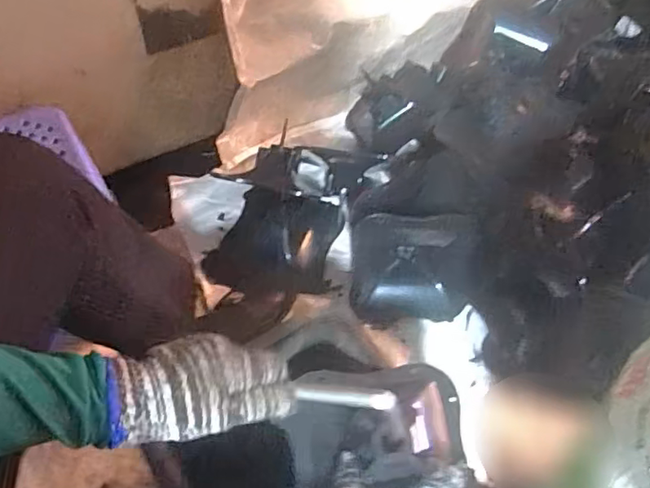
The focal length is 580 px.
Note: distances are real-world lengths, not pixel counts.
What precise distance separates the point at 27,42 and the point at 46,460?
0.560 metres

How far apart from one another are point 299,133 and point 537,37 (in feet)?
1.535

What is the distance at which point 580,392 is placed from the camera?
31.68 inches

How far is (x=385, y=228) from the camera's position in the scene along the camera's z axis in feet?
2.924

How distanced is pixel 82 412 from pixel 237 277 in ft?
1.711

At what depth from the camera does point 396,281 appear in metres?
0.923

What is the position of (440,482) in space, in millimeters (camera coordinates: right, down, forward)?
(99, 205, 494)

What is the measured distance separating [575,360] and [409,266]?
0.275 m

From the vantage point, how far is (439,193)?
90.0 cm

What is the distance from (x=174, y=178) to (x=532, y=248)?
1.965 ft

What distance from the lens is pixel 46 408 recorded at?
0.395 metres

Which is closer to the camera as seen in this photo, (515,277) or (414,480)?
(414,480)

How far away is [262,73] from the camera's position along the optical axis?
3.134ft

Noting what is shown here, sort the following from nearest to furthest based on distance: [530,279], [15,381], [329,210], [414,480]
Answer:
[15,381]
[414,480]
[530,279]
[329,210]

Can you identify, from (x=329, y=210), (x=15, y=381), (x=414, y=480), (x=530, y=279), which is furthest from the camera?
(x=329, y=210)

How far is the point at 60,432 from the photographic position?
1.313 ft

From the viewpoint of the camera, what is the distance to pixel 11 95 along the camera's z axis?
811 mm

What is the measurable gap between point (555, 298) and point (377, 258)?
0.891ft

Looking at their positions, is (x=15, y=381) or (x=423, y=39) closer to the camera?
(x=15, y=381)

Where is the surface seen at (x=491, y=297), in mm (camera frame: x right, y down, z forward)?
(259, 83, 897)

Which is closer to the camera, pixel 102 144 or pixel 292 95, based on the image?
pixel 102 144

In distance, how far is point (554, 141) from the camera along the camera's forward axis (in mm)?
860

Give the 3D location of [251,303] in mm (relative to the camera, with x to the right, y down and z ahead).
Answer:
(-113, 91, 885)
